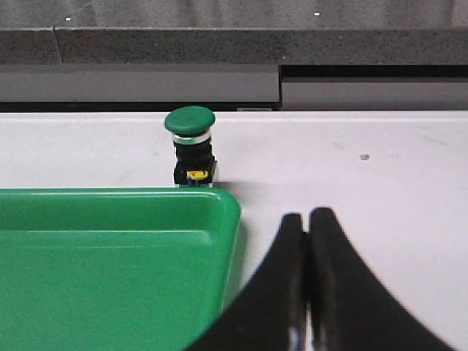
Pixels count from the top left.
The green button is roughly 3.6 cm across.
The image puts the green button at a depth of 38.3 cm.
